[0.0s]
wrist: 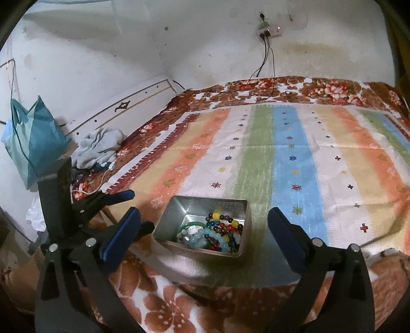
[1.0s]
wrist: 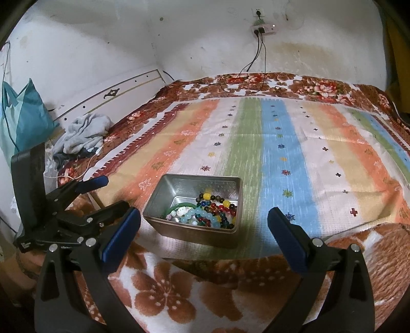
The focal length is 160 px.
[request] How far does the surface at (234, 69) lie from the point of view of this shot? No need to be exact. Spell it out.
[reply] one thousand eighty-four millimetres
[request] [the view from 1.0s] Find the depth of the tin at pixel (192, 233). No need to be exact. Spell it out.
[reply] two hundred twelve millimetres
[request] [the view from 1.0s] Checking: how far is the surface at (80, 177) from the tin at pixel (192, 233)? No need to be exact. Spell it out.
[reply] four hundred seventy-three millimetres
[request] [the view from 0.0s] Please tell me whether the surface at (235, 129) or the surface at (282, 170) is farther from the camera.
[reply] the surface at (235, 129)
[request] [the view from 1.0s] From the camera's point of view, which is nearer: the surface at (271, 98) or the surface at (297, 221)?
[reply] the surface at (297, 221)
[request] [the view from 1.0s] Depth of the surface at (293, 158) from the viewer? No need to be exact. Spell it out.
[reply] three hundred fifty-nine millimetres
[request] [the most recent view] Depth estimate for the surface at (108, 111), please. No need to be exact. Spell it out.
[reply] eight hundred fifty-four millimetres
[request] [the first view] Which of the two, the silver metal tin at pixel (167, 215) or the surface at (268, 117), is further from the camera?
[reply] the surface at (268, 117)
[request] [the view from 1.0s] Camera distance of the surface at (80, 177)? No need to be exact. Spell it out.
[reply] four hundred twenty-three millimetres
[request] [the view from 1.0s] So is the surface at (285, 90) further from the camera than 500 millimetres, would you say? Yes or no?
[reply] yes
